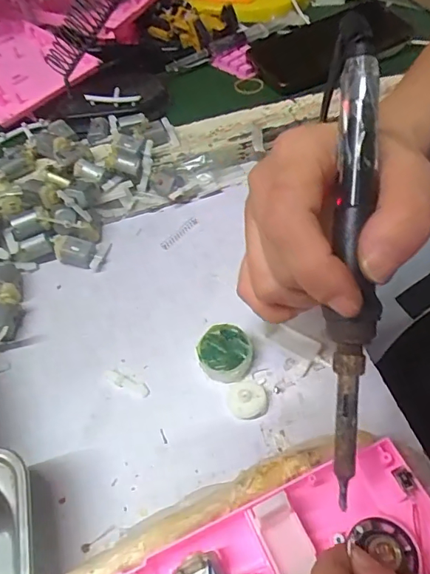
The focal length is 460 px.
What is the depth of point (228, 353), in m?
0.275
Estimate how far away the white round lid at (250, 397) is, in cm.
27.2
